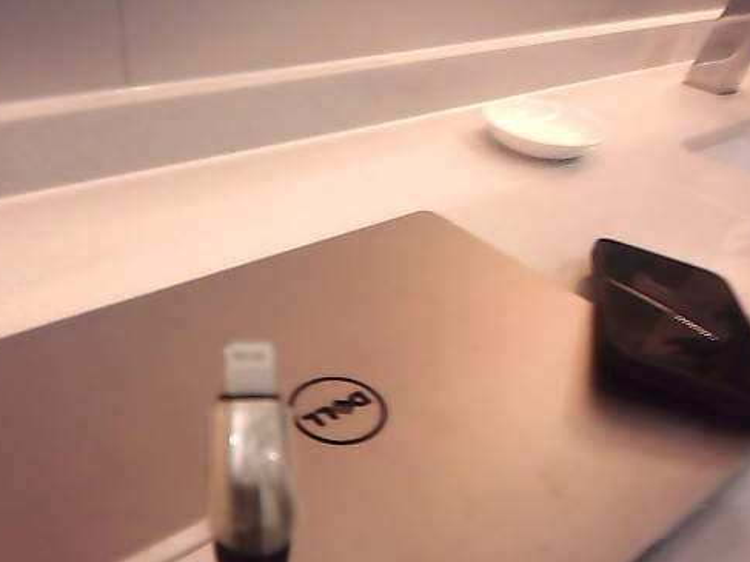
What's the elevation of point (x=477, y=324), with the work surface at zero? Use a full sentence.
Relative to the work surface, the height of point (x=477, y=324) is 2.2 cm.

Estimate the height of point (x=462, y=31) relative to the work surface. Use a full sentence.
Measured up from the work surface, point (x=462, y=31) is at 6.1 cm.

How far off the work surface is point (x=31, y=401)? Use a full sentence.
Measured up from the work surface, point (x=31, y=401) is at 2.2 cm.

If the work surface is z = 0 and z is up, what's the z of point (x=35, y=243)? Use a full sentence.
Measured up from the work surface, point (x=35, y=243) is at 0.0 cm.

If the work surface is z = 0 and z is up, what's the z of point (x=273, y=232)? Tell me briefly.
Point (x=273, y=232) is 0.0 cm above the work surface.

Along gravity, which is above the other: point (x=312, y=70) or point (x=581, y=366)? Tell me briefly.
The one that's higher is point (x=312, y=70).

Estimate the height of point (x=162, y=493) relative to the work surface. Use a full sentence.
Relative to the work surface, the height of point (x=162, y=493) is 2.2 cm.

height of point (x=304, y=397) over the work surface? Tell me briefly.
Point (x=304, y=397) is 2.2 cm above the work surface.

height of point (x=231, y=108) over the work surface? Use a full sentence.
Relative to the work surface, the height of point (x=231, y=108) is 3.4 cm.

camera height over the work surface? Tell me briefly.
The camera is 21.5 cm above the work surface.

